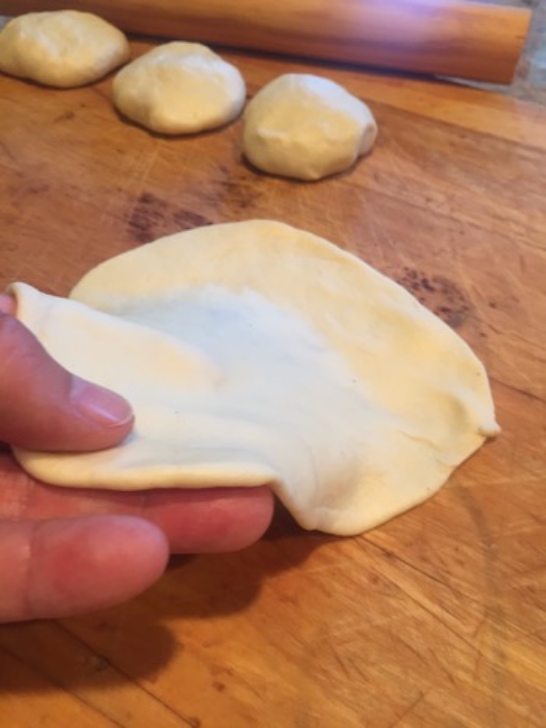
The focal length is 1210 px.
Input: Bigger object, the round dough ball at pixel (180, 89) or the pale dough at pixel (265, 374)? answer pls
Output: pale dough
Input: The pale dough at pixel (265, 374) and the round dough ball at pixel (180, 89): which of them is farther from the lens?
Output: round dough ball
